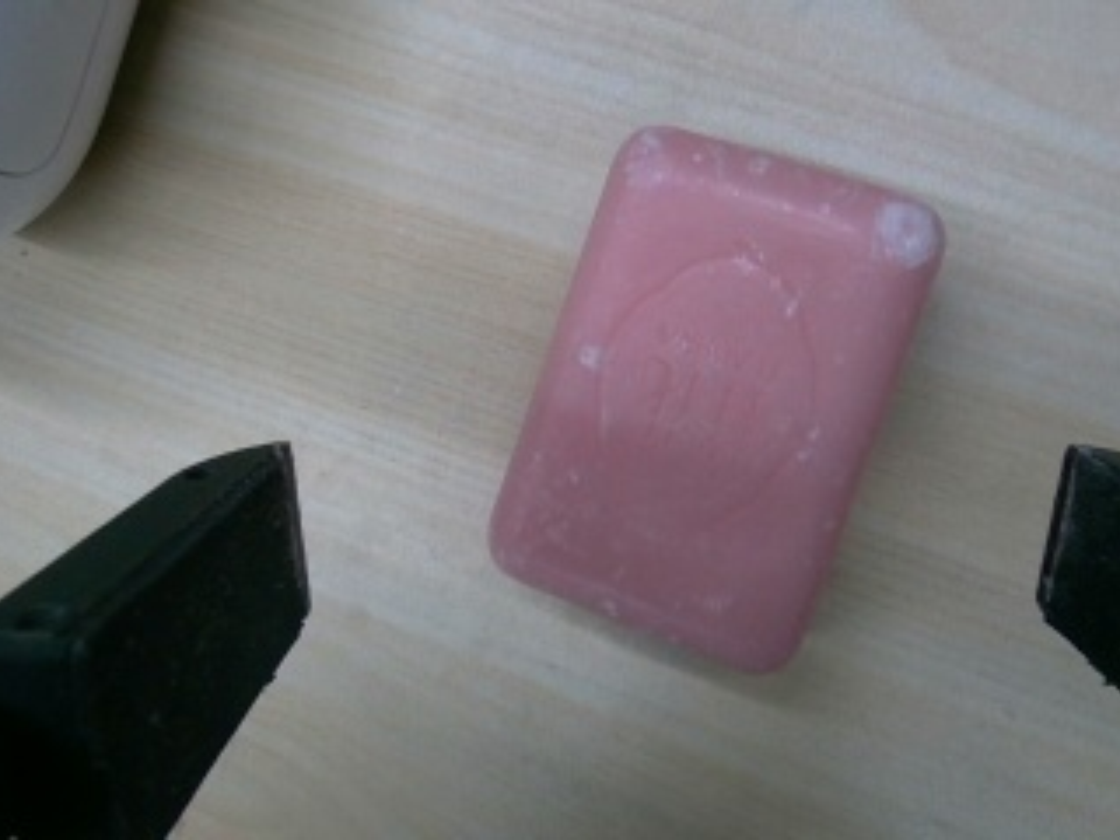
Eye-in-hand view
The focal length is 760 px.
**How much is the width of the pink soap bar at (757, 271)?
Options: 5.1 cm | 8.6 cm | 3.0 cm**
5.1 cm

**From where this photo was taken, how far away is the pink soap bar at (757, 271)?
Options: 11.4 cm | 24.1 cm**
11.4 cm

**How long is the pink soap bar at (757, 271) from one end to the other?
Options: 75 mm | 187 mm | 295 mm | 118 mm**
75 mm

